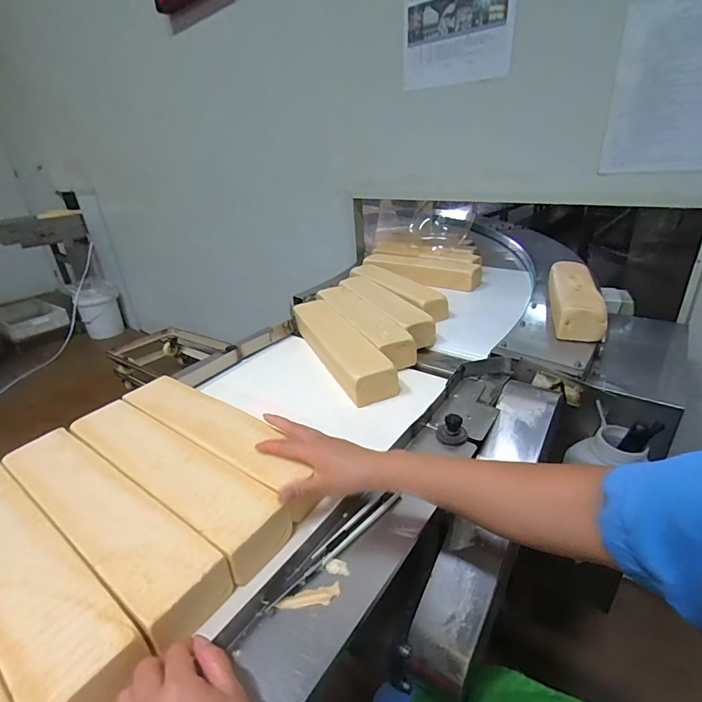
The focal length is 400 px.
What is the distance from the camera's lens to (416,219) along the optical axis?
4.701 feet

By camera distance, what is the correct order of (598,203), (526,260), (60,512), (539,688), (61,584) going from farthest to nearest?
(526,260) > (598,203) > (539,688) > (60,512) > (61,584)

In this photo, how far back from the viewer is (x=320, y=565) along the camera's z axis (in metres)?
0.397

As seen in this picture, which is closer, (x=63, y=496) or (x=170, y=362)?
(x=63, y=496)

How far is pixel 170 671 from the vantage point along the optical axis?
27.9 centimetres

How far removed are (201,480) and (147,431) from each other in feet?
0.461

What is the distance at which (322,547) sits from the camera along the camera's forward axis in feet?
1.349

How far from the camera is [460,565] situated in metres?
0.516

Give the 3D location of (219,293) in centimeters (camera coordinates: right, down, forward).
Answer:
(-68.5, -29.6, 208.3)

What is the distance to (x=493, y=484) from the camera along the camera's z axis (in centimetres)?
38.8

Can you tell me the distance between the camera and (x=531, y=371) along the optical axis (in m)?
0.649

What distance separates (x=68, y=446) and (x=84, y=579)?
22.8 cm

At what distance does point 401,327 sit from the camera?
2.515ft

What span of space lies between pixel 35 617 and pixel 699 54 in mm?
1255

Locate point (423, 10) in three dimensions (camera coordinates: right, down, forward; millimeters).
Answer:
(176, -830, 990)

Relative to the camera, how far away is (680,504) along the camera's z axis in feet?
0.910

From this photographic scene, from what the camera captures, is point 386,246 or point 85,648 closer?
point 85,648

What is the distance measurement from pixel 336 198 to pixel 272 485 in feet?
3.868

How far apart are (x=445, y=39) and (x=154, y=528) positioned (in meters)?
1.177

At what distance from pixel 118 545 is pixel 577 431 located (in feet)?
2.114

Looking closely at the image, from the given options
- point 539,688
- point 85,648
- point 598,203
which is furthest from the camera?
point 598,203

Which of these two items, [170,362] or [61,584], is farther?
[170,362]

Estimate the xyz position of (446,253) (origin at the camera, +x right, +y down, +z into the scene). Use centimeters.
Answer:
(29.3, -30.1, 124.6)
